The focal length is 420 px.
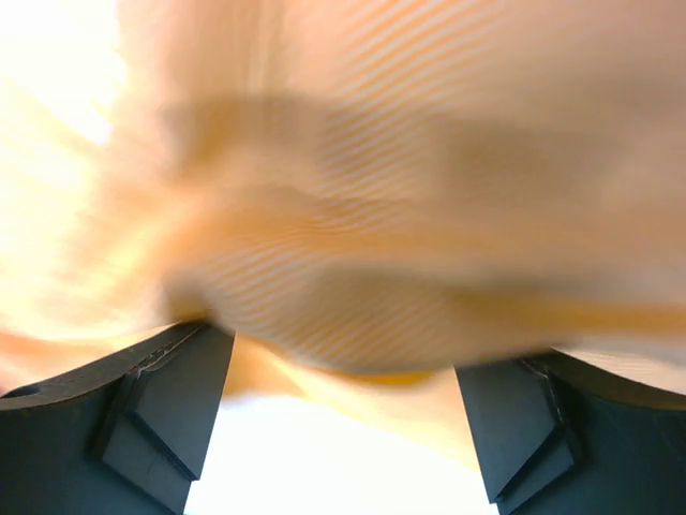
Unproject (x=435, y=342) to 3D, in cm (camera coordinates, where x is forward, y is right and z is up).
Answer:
(10.8, 2.4, -2.2)

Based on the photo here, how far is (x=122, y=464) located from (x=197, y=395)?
0.04m

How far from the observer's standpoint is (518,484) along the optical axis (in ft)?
0.31

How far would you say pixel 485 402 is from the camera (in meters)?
0.11

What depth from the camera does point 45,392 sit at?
0.233 feet

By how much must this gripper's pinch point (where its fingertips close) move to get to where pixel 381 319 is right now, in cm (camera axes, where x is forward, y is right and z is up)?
(-4.1, 1.3, 0.3)

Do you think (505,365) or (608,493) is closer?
(608,493)

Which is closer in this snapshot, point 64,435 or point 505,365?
point 64,435

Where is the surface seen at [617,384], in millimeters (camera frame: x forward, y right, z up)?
(76, 51, -23)

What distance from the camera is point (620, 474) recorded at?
60mm

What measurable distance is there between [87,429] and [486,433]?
0.312ft

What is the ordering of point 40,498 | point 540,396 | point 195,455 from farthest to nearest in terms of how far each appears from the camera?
1. point 195,455
2. point 540,396
3. point 40,498

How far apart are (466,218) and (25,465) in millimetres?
100

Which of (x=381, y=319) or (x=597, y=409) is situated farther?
(x=381, y=319)

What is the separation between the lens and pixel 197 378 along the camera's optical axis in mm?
115

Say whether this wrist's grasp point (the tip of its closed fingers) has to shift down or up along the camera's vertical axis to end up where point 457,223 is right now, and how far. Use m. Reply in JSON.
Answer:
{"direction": "up", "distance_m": 0.027}

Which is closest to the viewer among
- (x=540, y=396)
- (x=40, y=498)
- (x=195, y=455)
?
(x=40, y=498)

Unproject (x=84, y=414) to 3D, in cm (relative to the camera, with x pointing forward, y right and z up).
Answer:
(6.5, -4.0, -2.5)

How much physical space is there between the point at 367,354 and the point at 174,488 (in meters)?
0.06

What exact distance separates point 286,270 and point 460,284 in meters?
0.04

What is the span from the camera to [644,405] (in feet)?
0.20

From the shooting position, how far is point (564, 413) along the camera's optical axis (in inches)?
2.91

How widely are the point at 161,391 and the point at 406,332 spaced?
5.9 centimetres

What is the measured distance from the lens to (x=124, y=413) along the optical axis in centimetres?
7.7

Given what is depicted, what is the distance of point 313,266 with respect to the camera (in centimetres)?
10.4

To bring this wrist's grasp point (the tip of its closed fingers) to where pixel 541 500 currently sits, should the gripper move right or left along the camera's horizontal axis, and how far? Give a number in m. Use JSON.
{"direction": "right", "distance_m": 0.043}

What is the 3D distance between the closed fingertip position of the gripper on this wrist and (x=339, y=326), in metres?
0.04
